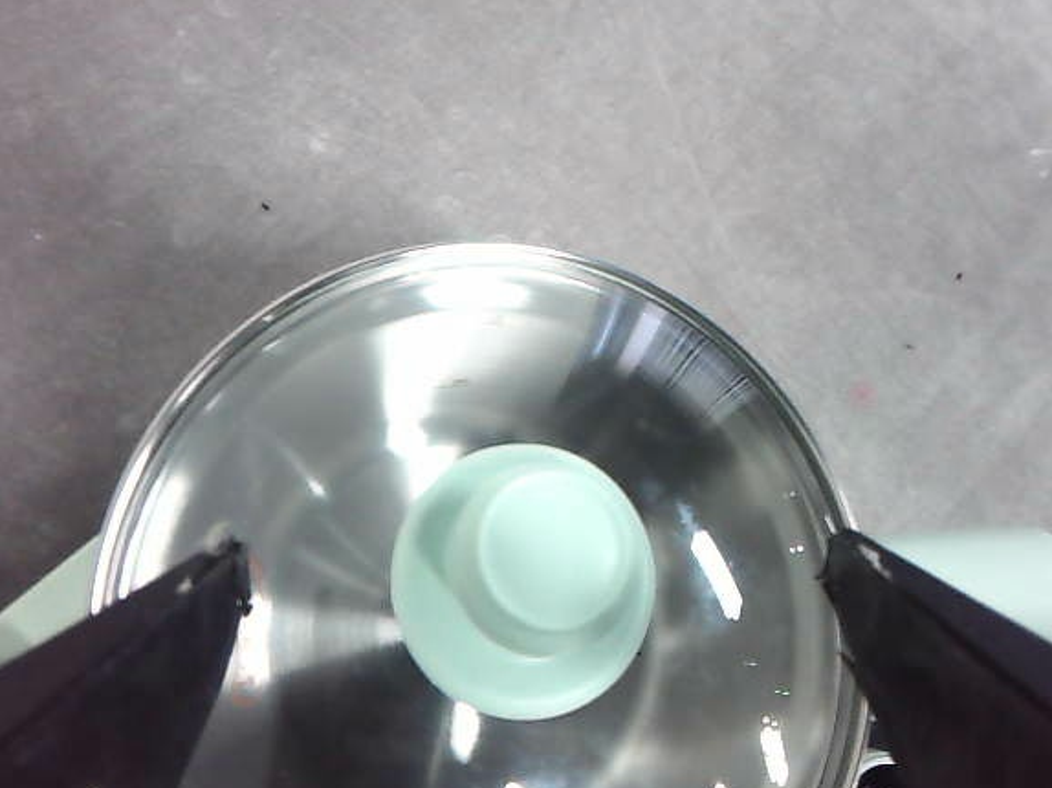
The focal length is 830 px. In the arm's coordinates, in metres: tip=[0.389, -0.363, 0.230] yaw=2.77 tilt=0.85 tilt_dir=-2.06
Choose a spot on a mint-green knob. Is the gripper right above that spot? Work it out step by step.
Mint-green knob: pixel (526, 572)
Spot straight below the gripper: (537, 576)
Offset right in the image ≈ -0.001 m
Offset up in the image ≈ 0.001 m
Image right, in the arm's axes = (cos(yaw), sin(yaw)) = (cos(2.77), sin(2.77)) = (-0.932, 0.363)
Image up, in the arm's axes = (-sin(yaw), cos(yaw)) = (-0.363, -0.932)
Move = offset right * image right + offset up * image up = -0.001 * (-0.932, 0.363) + 0.001 * (-0.363, -0.932) = (0.001, -0.001) m
Goal = tip + move = (0.389, -0.363) + (0.001, -0.001) = (0.390, -0.364) m
Length of the move = sqrt(0.001^2 + (-0.001)^2) = 0.001 m
Lined up (within 0.02 m)? 0.001 < 0.02, so yes
